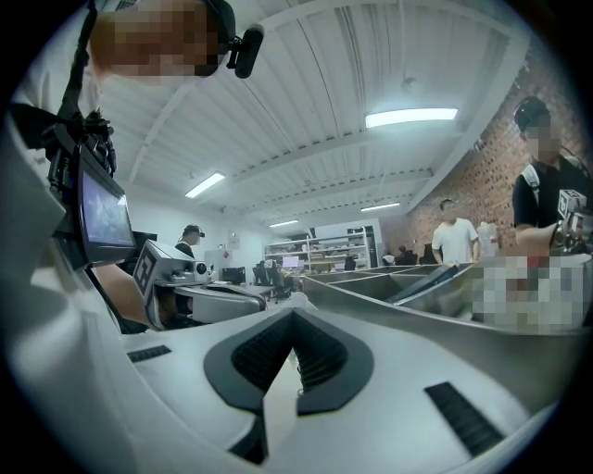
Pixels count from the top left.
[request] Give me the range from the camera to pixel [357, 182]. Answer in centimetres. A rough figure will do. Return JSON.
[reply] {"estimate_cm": 276}
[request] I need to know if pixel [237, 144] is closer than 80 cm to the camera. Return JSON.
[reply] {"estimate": false}
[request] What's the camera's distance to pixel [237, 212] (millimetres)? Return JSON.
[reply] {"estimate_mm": 3994}
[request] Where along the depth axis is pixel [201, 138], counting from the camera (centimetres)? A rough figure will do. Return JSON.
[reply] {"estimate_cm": 147}
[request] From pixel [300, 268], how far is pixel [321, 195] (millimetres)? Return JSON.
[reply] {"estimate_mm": 1901}
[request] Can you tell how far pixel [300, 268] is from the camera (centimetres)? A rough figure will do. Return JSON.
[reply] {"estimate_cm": 362}
